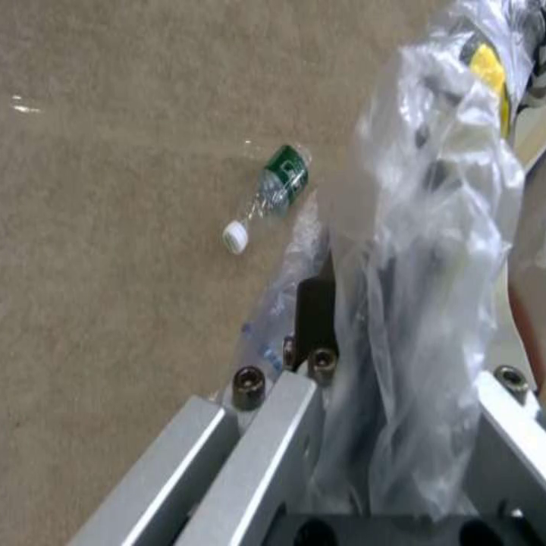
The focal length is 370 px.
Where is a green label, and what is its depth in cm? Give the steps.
Pixel: (287, 164)
Opposite edges: (280, 179), (304, 162)
Apparent size = √((304 − 280)² + (179 − 162)²) = 29 px
Actual size ≈ 4.3 cm
Distance from the camera = focal length × actual size ÷ apparent size = 370 × 4.3 ÷ 29 = 54.9 cm
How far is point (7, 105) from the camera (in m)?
0.465
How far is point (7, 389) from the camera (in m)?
0.371
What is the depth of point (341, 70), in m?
0.702
